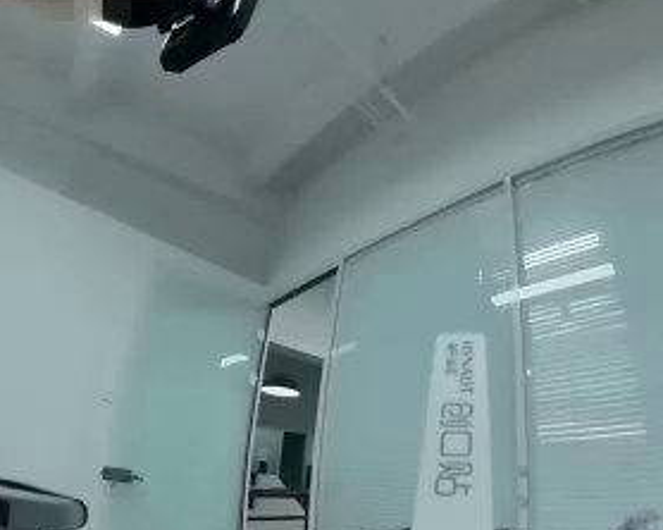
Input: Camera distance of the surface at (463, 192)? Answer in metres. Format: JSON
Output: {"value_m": 1.6}
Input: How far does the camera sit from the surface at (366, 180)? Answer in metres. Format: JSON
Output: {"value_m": 2.5}
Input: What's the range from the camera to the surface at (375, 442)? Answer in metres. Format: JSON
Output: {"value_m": 1.4}
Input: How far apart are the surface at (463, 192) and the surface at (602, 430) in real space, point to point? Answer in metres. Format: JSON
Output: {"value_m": 1.2}
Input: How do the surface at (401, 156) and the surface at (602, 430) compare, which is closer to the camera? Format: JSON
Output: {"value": "surface at (602, 430)"}
